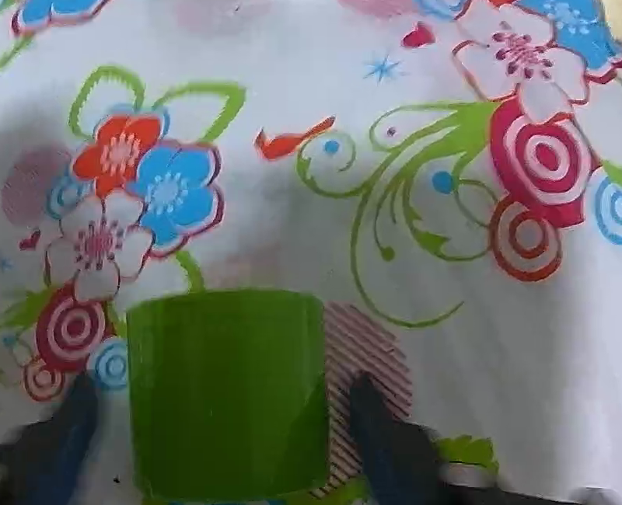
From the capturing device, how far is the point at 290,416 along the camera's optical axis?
97mm

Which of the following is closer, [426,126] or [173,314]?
[173,314]

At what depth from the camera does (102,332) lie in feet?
0.484

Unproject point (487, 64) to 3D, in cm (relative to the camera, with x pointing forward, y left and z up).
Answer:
(18.5, -7.8, 7.9)

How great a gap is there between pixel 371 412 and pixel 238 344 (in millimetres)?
33

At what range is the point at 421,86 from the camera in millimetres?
180

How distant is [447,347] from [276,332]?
0.068 m

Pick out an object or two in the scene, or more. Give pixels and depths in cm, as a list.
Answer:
- green cup (225, 397): 9.4 cm
- flowered tablecloth (381, 210): 16.2 cm

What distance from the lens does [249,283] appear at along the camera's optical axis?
6.03 inches

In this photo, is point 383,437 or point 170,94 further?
point 170,94

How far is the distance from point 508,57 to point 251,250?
14.1 cm

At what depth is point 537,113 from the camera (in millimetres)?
176

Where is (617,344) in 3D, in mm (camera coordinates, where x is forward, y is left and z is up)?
(143, -111, -31)

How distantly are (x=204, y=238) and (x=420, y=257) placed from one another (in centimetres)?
7.3

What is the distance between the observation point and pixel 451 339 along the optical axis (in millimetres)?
146

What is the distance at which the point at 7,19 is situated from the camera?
210 mm

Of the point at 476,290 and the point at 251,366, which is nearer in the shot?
the point at 251,366

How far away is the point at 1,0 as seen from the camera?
0.717ft
